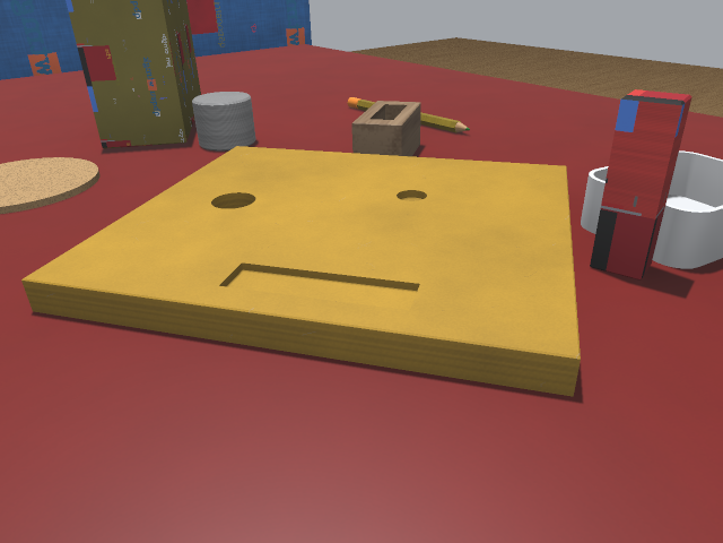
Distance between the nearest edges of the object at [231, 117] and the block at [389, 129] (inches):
3.4in
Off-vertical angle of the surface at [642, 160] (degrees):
0°
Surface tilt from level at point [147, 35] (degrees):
90°
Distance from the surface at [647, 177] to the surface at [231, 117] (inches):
10.7in
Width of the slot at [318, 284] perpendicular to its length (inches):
0.7in
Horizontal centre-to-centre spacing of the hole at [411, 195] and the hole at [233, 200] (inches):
3.4in
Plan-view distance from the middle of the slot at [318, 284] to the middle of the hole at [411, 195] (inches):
3.6in
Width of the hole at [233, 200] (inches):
0.8in
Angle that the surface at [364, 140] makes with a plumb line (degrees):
0°
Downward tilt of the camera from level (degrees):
29°
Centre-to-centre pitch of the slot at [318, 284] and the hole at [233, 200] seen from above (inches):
3.8in
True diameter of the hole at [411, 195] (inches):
0.6in
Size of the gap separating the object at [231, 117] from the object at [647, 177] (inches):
10.0in
